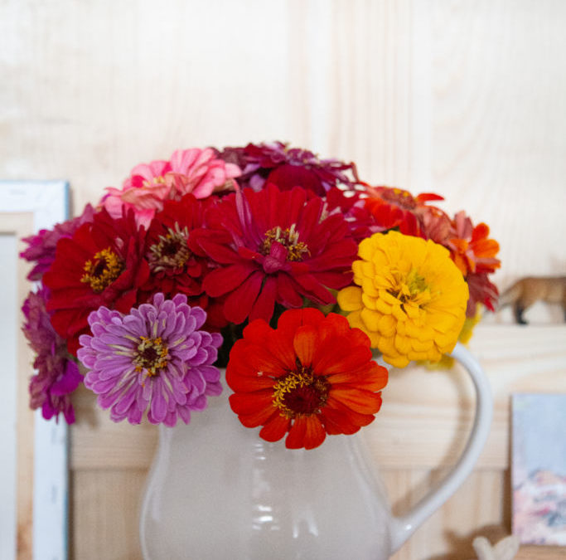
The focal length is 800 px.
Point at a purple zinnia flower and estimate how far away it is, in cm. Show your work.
Location: (152, 361)
Endpoints: (77, 354), (216, 367)
Apparent size = √((216 - 77)² + (367 - 354)²) = 140 px
Real size ≈ 6.5 cm
Depth = focal length · real size / apparent size = 800 · 6.5 / 140 = 37.1 cm
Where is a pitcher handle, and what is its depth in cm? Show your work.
Location: (464, 460)
Endpoints: (393, 552), (486, 377)
Apparent size = √((486 - 393)² + (552 - 377)²) = 198 px
Real size ≈ 11.1 cm
Depth = focal length · real size / apparent size = 800 · 11.1 / 198 = 44.8 cm
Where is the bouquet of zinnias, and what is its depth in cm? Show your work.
Location: (250, 291)
Endpoints: (25, 311), (499, 265)
Apparent size = √((499 - 25)² + (311 - 265)²) = 476 px
Real size ≈ 22.6 cm
Depth = focal length · real size / apparent size = 800 · 22.6 / 476 = 38.0 cm
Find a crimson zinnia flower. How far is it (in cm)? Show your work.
Location: (304, 377)
Endpoints: (226, 374), (385, 381)
Apparent size = √((385 - 226)² + (381 - 374)²) = 159 px
Real size ≈ 7.1 cm
Depth = focal length · real size / apparent size = 800 · 7.1 / 159 = 35.7 cm
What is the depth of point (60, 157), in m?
0.58
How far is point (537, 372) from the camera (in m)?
0.56
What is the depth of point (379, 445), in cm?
56.4
